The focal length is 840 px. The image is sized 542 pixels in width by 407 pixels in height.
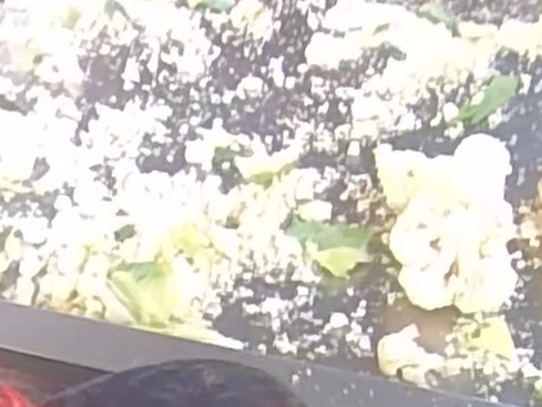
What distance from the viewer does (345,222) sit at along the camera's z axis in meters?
0.611

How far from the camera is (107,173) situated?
2.216 ft

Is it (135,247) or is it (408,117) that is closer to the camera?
(135,247)

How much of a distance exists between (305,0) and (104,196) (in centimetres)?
38.0

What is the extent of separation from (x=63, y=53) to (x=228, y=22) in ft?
0.560

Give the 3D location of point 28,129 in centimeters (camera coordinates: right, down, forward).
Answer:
(-21.1, -6.4, 73.1)

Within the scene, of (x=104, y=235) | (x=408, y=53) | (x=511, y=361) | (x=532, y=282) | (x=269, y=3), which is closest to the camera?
(x=511, y=361)

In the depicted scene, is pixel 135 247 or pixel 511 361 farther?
pixel 135 247

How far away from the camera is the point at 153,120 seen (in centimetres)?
74.2

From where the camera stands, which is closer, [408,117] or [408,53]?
[408,117]

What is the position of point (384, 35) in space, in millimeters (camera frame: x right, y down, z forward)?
(112, -166, 828)

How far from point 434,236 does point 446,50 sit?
1.037 ft

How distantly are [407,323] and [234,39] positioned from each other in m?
0.424

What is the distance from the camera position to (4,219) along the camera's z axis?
0.638 m

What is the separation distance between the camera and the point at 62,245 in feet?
1.976

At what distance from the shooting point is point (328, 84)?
77.6 cm

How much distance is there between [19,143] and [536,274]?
1.424 feet

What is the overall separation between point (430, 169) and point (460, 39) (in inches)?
10.68

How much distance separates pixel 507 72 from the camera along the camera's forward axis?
76.9 cm

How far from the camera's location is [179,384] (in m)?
0.344

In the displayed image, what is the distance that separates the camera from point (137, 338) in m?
0.454

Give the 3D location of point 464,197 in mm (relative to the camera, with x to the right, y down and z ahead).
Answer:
(122, -4, 530)

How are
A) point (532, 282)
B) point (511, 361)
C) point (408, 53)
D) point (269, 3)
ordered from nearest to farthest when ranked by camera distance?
point (511, 361), point (532, 282), point (408, 53), point (269, 3)
